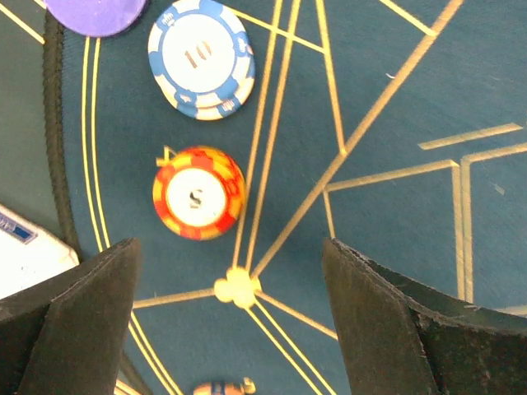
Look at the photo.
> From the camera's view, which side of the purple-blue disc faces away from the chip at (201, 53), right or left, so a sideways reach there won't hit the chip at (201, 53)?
left
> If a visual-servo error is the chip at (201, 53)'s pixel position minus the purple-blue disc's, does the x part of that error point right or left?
right
